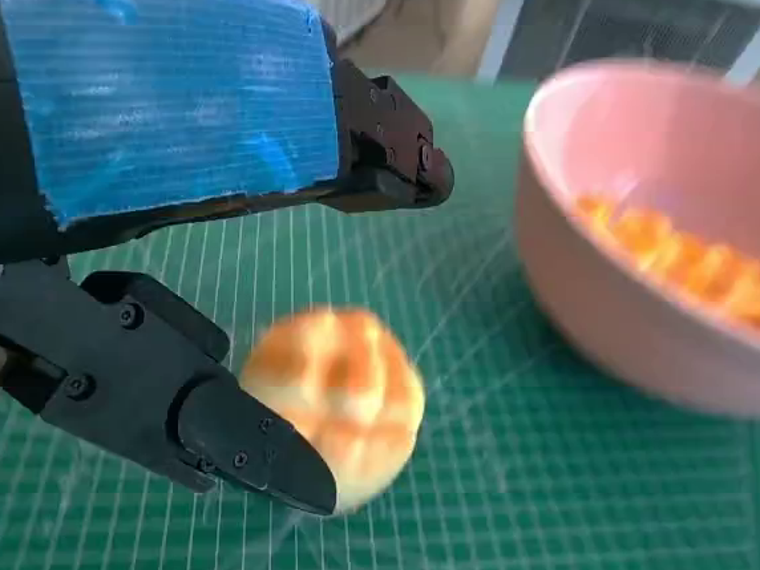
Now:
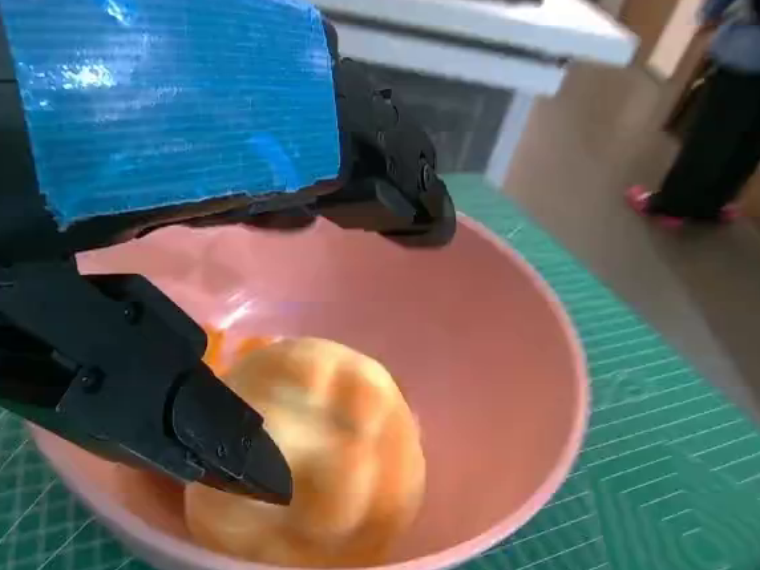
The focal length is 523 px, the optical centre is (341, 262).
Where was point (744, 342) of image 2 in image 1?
out of view
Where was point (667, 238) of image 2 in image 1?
out of view
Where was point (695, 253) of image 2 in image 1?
out of view
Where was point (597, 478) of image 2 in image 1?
out of view
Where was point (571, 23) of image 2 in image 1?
out of view
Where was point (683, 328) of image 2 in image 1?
out of view
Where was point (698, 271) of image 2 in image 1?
out of view
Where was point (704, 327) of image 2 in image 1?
out of view
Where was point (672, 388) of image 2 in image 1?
out of view
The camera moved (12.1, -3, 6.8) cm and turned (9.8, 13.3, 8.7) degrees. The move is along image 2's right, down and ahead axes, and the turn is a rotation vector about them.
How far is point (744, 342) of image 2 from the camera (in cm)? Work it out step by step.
Match in image 1: out of view, so can't triangulate
Estimated depth ≈ 164.4 cm
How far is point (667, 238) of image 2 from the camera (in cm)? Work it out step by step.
Match in image 1: out of view, so can't triangulate
Estimated depth ≈ 209.5 cm
